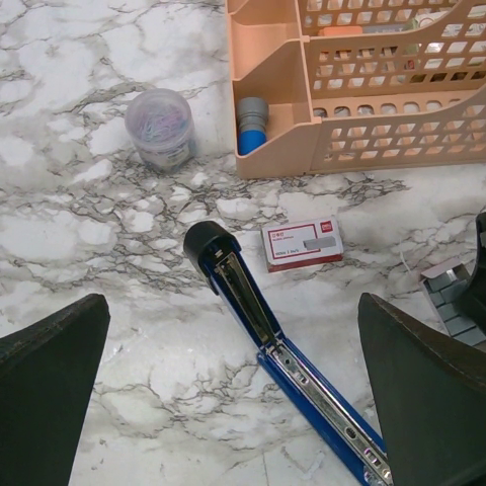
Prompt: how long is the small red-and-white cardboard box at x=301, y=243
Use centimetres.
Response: 6.7

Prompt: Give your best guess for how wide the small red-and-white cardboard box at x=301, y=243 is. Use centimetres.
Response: 4.0

